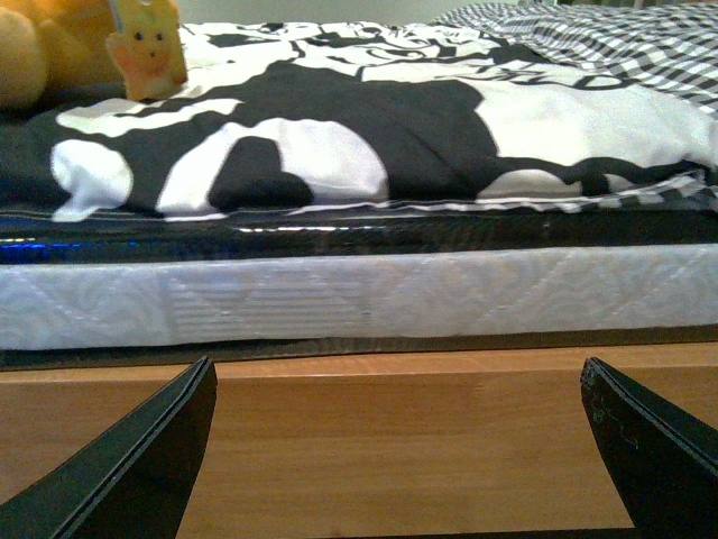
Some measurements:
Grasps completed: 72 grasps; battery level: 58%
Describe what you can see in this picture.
A bed with a light wooden panel, a white mattress and black-and-white patterned bedding is seen up close, with yellow-orange toys at the upper left and two dark gripper fingers at the lower edges.

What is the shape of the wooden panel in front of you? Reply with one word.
Rectangular

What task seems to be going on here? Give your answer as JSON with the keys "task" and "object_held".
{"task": "unclear; the open gripper is facing the side of a bed", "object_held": null}

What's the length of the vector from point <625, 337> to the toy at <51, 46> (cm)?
41.6

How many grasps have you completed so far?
I have completed 72 grasps.

